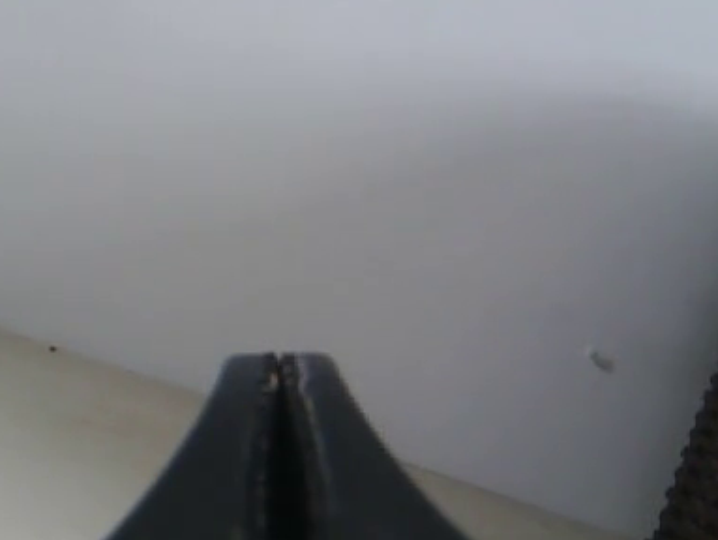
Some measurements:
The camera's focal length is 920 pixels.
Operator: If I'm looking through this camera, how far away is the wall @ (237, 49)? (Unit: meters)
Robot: 0.638 m or so.
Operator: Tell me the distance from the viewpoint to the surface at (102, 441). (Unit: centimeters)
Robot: Around 63.2 cm.
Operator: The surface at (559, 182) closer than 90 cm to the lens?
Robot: yes
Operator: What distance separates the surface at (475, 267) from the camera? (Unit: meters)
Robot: 0.672 m from the camera.
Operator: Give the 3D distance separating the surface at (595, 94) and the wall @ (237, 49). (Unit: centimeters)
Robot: 24.4 cm
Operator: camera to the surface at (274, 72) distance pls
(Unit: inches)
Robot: Approximately 25.2 in.
